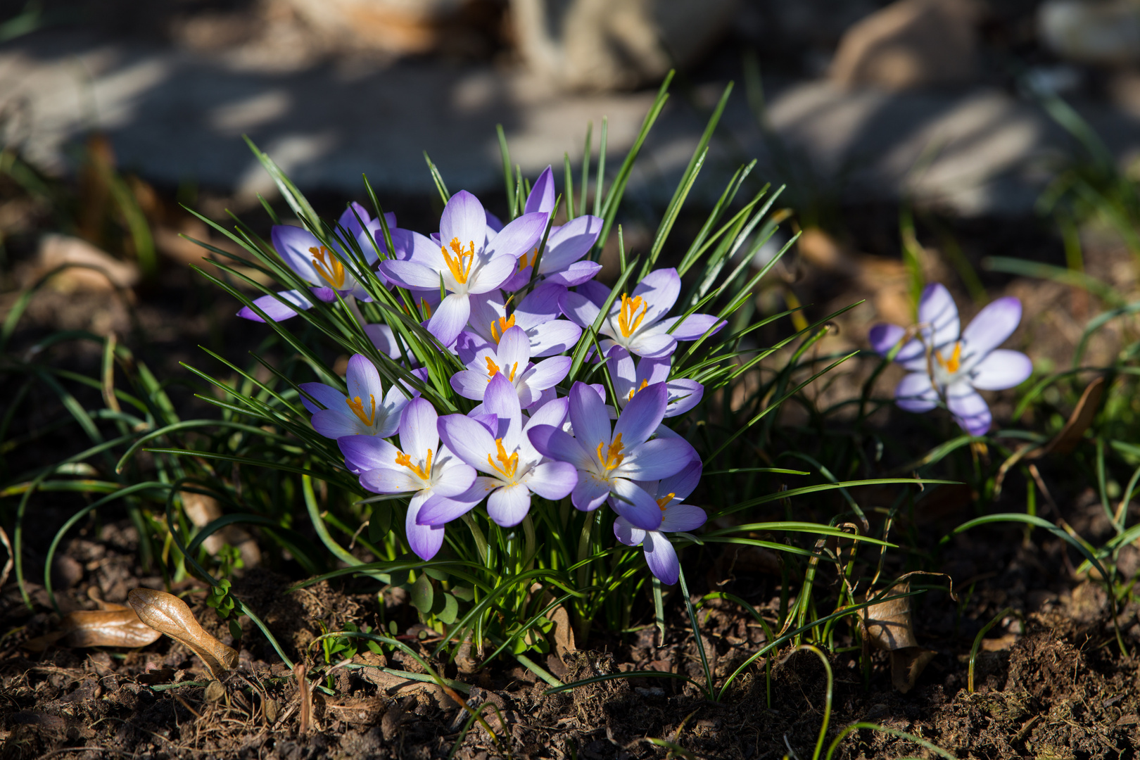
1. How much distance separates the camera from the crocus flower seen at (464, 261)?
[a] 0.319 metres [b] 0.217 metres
a
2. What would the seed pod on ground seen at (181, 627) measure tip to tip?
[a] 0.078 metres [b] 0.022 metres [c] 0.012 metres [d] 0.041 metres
d
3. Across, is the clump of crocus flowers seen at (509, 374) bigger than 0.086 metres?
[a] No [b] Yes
b
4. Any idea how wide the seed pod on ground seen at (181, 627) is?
0.011 metres
